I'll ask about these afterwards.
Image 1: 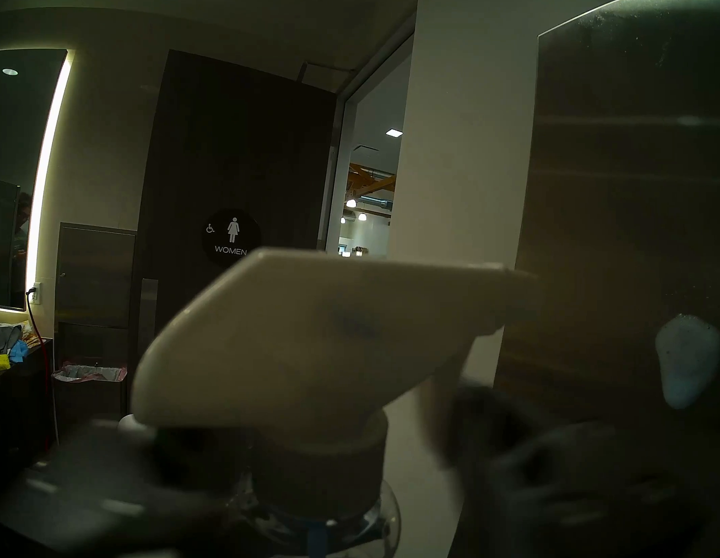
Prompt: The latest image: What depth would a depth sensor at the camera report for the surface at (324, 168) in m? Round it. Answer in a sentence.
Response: In camera coordinates, the surface at (324, 168) has a depth of 1.8 metres.

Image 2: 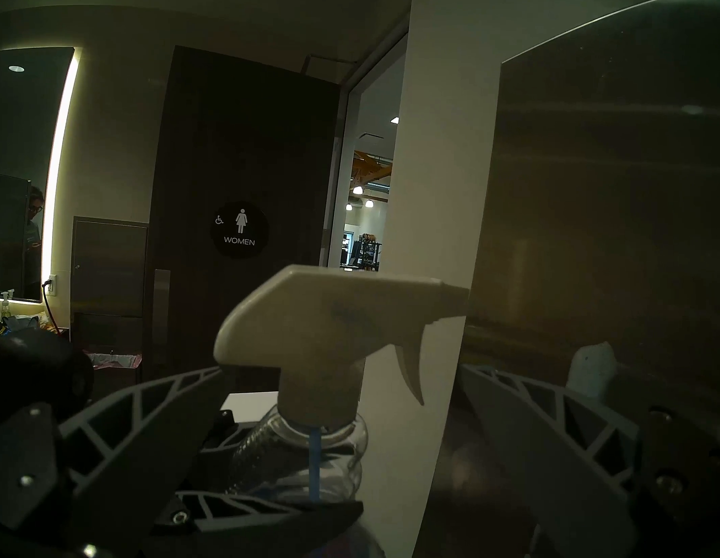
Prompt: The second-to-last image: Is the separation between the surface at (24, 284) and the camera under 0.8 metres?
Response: No

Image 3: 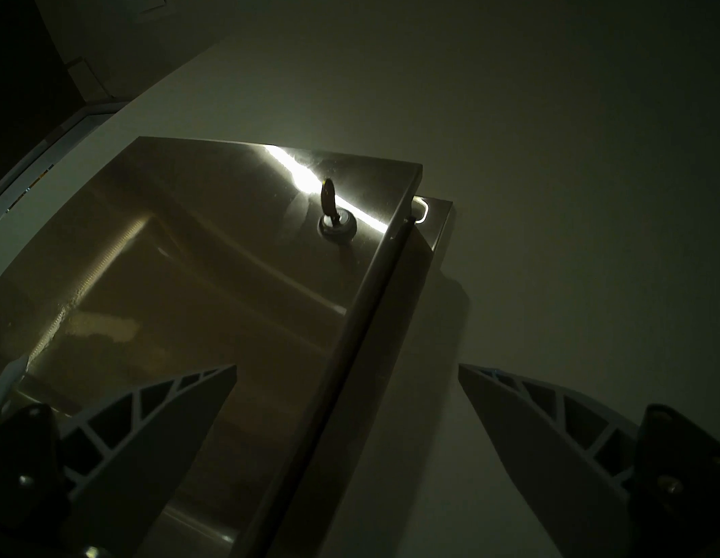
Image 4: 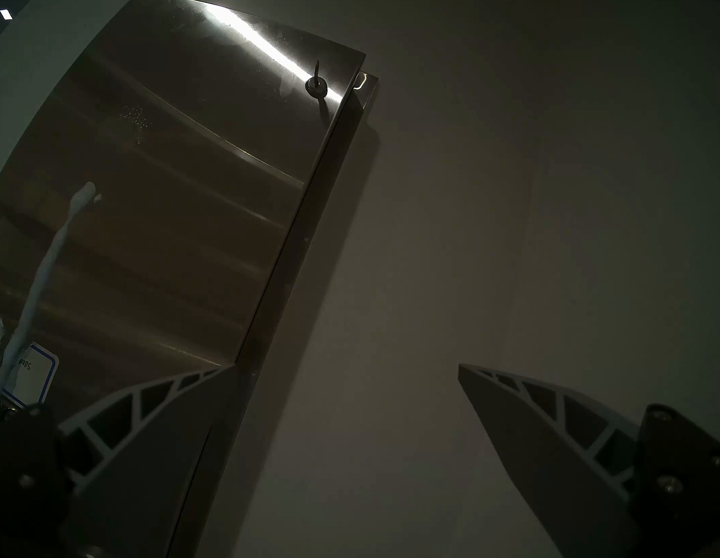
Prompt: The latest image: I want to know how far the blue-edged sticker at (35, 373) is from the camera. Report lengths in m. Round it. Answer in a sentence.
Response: Along the camera's viewing axis, the blue-edged sticker at (35, 373) is 0.2 metres out.

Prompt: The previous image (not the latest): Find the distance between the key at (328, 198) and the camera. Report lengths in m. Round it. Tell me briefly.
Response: The key at (328, 198) is at a depth of 0.2 metres.

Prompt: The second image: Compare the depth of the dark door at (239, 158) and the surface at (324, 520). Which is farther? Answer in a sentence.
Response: For the dark door at (239, 158) versus the surface at (324, 520), the deeper object is the dark door at (239, 158).

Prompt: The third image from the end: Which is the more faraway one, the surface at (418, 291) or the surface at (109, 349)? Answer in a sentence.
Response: Of the surface at (418, 291) and the surface at (109, 349), the one farther from the camera is the surface at (109, 349).

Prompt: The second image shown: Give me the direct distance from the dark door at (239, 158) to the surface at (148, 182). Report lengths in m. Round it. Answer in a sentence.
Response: The Euclidean distance from the dark door at (239, 158) to the surface at (148, 182) measures 0.5 metres.

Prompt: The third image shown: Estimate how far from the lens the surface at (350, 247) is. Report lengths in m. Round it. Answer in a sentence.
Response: The surface at (350, 247) has a depth from the camera of 0.2 metres.

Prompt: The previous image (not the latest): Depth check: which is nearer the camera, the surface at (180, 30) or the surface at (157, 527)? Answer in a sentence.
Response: Checking the surface at (180, 30) against the surface at (157, 527), the one with less depth is the surface at (157, 527).

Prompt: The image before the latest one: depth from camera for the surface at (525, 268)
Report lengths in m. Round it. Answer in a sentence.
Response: The picture puts the surface at (525, 268) at a depth of 0.2 metres.

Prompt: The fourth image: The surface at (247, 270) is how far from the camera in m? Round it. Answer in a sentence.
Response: The distance between the camera and the surface at (247, 270) comes out to 0.3 metres.

